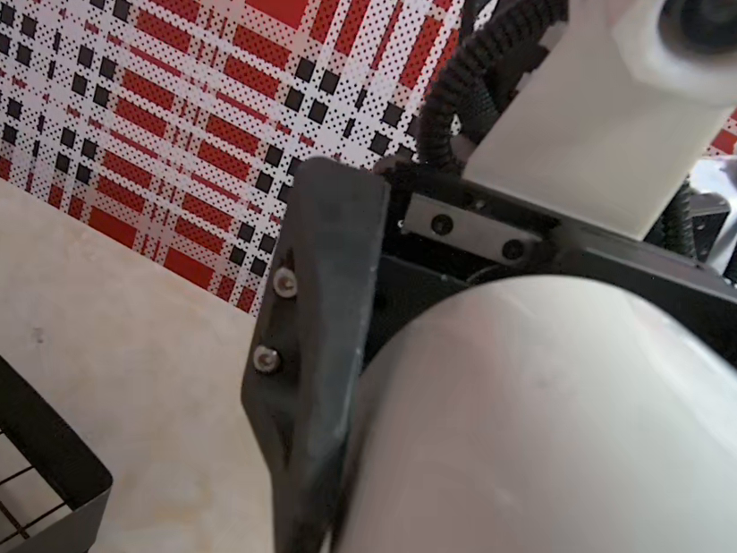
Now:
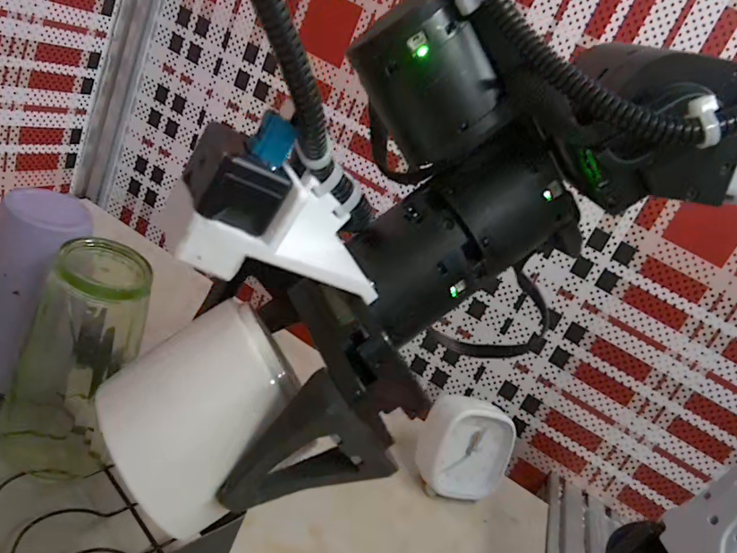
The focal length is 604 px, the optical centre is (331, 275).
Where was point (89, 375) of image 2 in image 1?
out of view
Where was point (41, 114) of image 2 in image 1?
out of view
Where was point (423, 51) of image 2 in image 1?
moved
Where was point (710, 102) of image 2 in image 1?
moved
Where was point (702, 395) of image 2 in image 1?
hidden
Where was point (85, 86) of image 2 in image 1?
out of view
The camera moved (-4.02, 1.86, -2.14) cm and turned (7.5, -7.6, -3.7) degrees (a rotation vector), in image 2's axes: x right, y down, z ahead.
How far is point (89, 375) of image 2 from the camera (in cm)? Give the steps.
Match in image 1: out of view, so can't triangulate
Depth ≈ 40.4 cm
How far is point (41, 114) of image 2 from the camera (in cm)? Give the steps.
Match in image 1: out of view, so can't triangulate
Depth ≈ 77.7 cm
